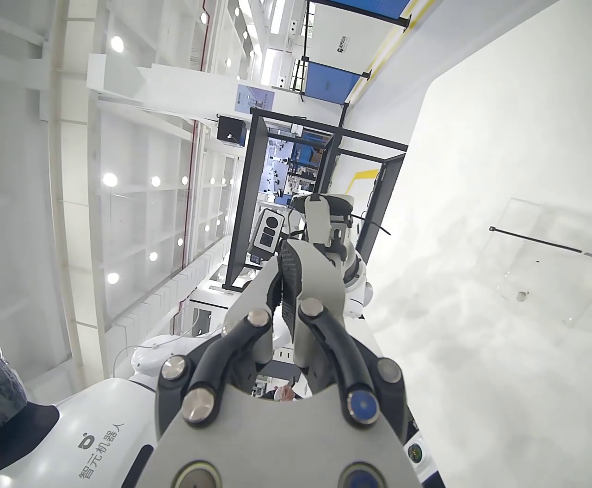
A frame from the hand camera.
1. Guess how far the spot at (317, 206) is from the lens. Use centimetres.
21
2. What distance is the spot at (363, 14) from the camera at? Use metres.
2.34
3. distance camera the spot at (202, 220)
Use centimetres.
533
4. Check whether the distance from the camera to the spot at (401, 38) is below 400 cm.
Yes
